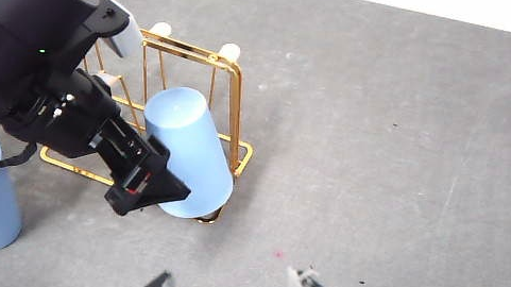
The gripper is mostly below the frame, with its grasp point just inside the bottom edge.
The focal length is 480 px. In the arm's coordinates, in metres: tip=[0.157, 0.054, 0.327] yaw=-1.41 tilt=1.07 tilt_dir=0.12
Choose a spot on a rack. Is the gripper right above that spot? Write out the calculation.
Rack: at (201, 55)
Going straight down, the gripper lands: below the picture
Offset right in the picture ~ -0.024 m
Offset up in the picture ~ 0.299 m
Picture right, in the arm's axes = (cos(yaw), sin(yaw)) = (cos(-1.41), sin(-1.41)) = (0.160, -0.987)
Picture up, in the arm's axes = (-sin(yaw), cos(yaw)) = (0.987, 0.160)
Move = offset right * picture right + offset up * picture up = -0.024 * (0.160, -0.987) + 0.299 * (0.987, 0.160) = (0.291, 0.072) m
Goal = tip + move = (0.157, 0.054) + (0.291, 0.072) = (0.448, 0.126) m
Distance to move = sqrt(0.291**2 + 0.072**2) = 0.300 m
Lined up (within 0.02 m)? 0.300 >= 0.02, so no
